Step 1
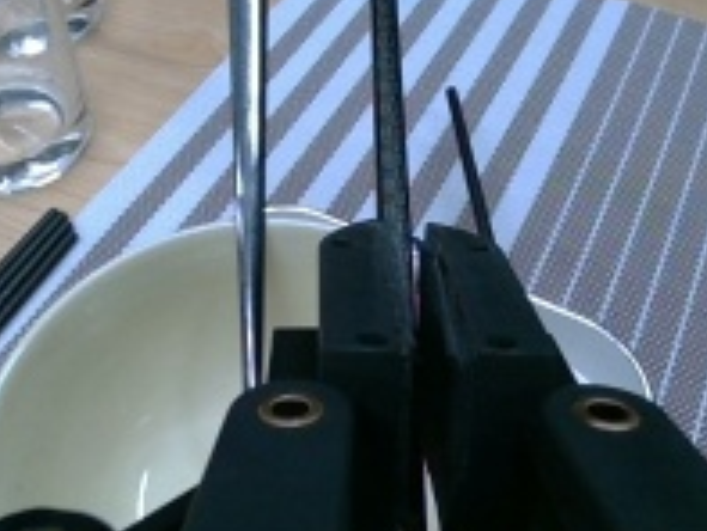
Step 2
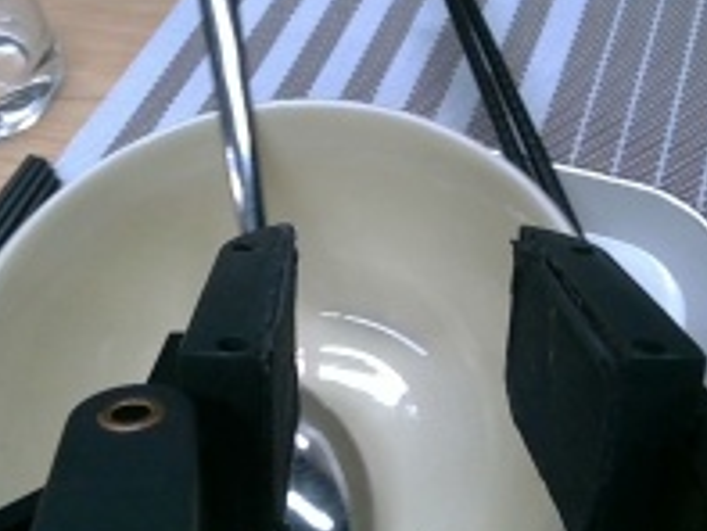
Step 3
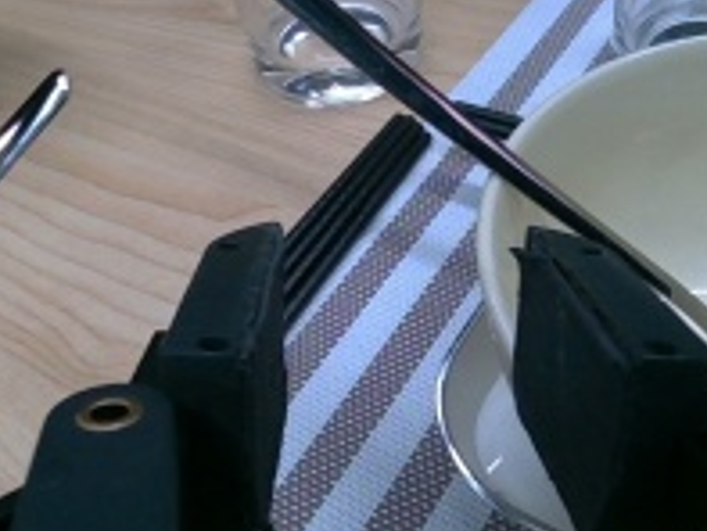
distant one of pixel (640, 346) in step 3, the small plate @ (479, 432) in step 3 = small plate @ (479, 432) in step 3
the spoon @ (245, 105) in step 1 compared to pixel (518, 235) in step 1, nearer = spoon @ (245, 105) in step 1
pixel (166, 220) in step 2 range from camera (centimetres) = 17.6
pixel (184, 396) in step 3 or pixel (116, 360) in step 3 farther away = pixel (116, 360) in step 3
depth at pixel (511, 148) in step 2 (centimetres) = 21.7
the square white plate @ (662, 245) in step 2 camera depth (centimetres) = 21.1
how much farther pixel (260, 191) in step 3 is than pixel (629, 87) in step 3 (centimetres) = 9.2
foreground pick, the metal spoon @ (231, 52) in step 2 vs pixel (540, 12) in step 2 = metal spoon @ (231, 52) in step 2
